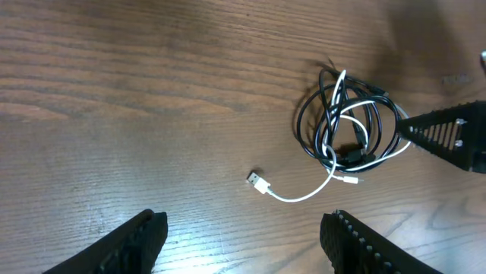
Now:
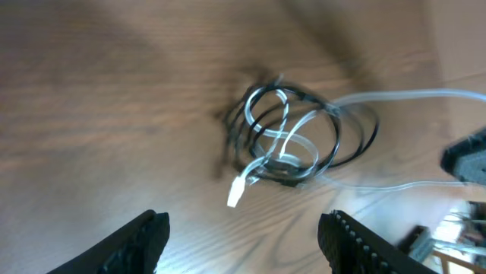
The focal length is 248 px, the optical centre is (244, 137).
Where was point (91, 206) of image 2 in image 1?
[175, 167]
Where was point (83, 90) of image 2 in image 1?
[189, 58]
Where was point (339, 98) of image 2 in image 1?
hidden
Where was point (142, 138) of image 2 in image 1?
[230, 113]
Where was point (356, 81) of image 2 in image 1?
[454, 99]
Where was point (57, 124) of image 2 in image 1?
[163, 85]
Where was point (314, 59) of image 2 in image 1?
[411, 67]
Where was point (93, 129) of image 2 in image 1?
[191, 96]
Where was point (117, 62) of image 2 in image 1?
[222, 37]
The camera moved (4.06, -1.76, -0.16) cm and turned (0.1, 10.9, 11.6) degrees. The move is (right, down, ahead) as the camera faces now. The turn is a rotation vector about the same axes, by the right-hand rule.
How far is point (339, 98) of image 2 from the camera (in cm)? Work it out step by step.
In image 1: hidden, so can't triangulate
Depth ≈ 48.2 cm
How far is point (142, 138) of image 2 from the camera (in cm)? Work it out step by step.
In image 1: (230, 113)
Lens distortion: small
Without the rotation = (230, 113) rotated by (-0.1, -10.9, -11.6) degrees = (177, 121)
Shift in x = 177 − 142 = 35 px
Pixels from centre = 177 − 244 = -67 px
Depth = (focal length × move right − pixels from centre × move ahead) / shift = (248 × 4.06 − (-67) × (-0.16)) / 35 = (1006.88 − 10.72) / 35 = 996.16 / 35 = 28.5 cm
